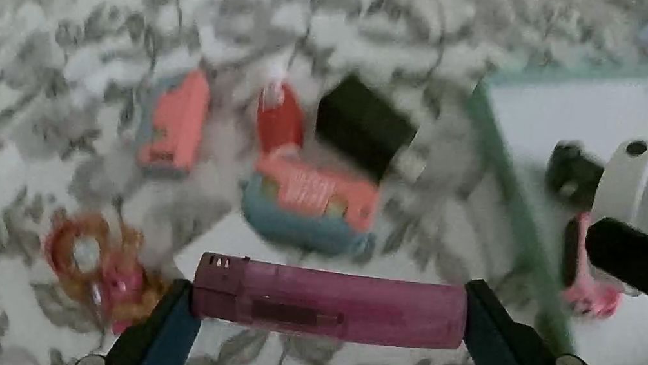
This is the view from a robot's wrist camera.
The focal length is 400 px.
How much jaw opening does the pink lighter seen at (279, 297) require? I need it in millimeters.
18 millimeters.
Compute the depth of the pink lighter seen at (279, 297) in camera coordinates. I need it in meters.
0.105 meters.
